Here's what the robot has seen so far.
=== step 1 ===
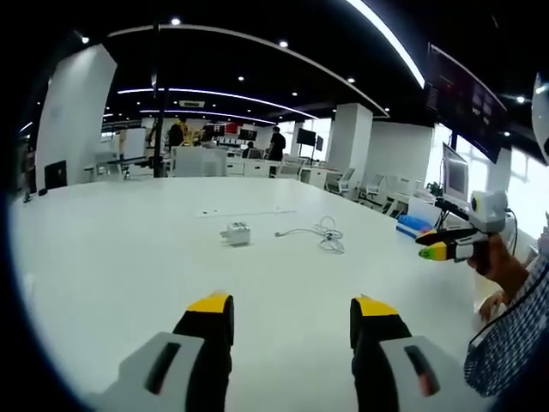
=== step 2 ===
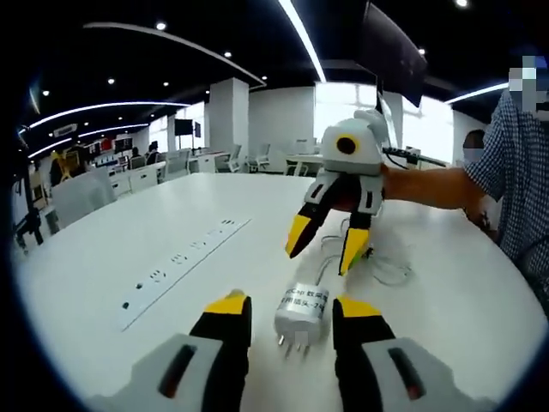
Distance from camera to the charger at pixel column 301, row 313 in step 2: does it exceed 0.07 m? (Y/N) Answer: Y
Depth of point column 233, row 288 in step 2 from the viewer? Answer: Its depth is about 0.179 m.
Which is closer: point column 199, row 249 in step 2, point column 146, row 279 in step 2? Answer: Point column 146, row 279 in step 2 is closest.
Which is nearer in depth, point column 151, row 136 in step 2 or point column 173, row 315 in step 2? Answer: Point column 173, row 315 in step 2 is nearer the lens.
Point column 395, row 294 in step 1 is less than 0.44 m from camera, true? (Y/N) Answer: Y
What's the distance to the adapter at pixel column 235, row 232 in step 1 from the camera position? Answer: I'd estimate 0.324 m.
